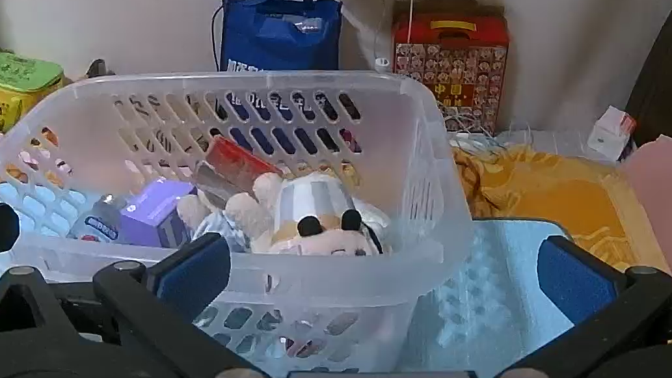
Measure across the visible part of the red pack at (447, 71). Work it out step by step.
True size: about 25.6 cm
Opposite edges: (394, 70), (505, 73)
Apparent size = sqrt((505 - 394)^2 + (73 - 70)^2) = 111 px
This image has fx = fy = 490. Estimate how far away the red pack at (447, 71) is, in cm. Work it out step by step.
Distance from the camera = focal length * true size / apparent size = 490 * 25.6 / 111 = 113.0 cm
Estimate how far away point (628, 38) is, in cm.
111.2
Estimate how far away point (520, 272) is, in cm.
33.5
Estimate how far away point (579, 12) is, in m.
1.078
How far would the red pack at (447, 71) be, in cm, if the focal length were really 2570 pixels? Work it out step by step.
Distance from the camera = focal length * true size / apparent size = 2570 * 25.6 / 111 = 592.7 cm
